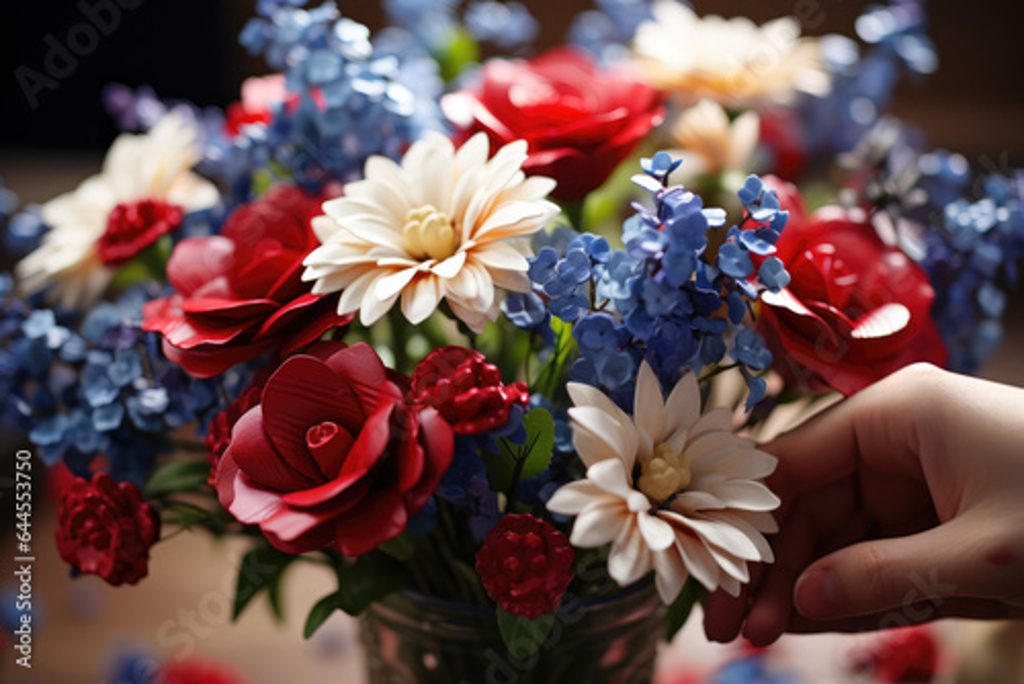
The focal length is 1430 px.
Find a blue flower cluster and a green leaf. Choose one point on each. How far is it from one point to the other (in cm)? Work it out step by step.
Blue flower cluster: pixel (662, 287), depth ≈ 40.0 cm
Green leaf: pixel (521, 455), depth ≈ 43.2 cm
Offset across the image ≈ 6.3 cm
Depth offset = 43.2 - 40.0 = 3.2 cm
Distance = sqrt(offset across the image^2 + depth offset^2) = sqrt(6.3^2 + 3.2^2) = 7.1 cm
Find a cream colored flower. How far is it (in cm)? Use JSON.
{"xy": [431, 232], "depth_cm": 43.5}
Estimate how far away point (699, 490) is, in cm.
41.9
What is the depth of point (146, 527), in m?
0.459
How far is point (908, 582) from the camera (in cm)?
42.9
